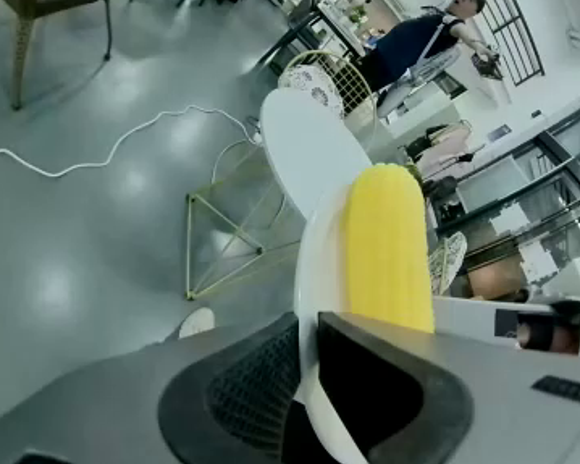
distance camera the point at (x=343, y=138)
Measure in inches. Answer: 27.0 inches.
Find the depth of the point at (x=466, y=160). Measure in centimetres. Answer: 372.7 centimetres.
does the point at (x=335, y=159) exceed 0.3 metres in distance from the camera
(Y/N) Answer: Y.
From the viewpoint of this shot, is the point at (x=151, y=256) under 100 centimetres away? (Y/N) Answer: Y.
